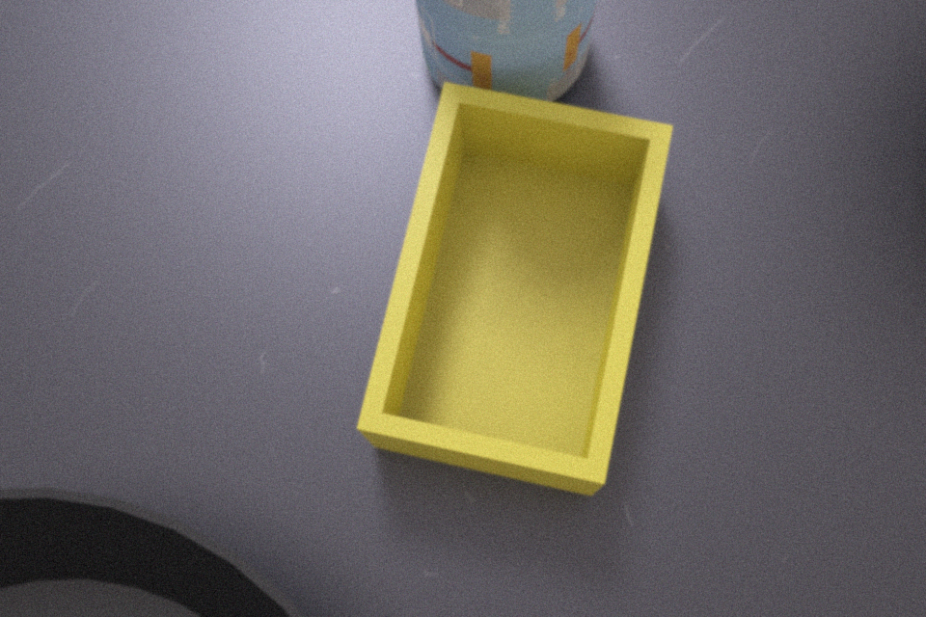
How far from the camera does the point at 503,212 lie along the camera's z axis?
0.378 meters

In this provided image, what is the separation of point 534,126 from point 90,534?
19.4cm

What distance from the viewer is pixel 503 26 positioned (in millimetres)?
323

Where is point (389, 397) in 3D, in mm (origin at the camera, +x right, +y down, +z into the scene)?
(-23, 28, 328)

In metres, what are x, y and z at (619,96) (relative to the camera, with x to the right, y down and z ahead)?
(0.059, -0.079, 0.391)

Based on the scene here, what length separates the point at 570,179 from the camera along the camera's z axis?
0.380m

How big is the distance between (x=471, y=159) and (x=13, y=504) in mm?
192

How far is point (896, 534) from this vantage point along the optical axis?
0.347 m

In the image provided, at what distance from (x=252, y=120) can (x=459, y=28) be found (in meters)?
0.102

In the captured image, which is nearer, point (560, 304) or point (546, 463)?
point (546, 463)

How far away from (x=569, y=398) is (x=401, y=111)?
12.6 centimetres

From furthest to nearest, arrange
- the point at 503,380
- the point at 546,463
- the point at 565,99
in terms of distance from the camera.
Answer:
1. the point at 565,99
2. the point at 503,380
3. the point at 546,463

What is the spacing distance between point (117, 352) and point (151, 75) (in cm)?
10.9

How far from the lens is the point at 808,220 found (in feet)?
1.234

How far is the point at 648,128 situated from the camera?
13.37 inches

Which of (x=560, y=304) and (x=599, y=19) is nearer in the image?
(x=560, y=304)

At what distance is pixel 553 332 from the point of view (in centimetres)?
36.6

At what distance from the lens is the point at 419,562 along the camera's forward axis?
35.0cm

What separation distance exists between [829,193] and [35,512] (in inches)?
11.43

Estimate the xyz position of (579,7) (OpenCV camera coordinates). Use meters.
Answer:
(0.037, -0.096, 0.331)

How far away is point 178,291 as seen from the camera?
1.239 ft

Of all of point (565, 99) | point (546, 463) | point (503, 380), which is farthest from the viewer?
point (565, 99)
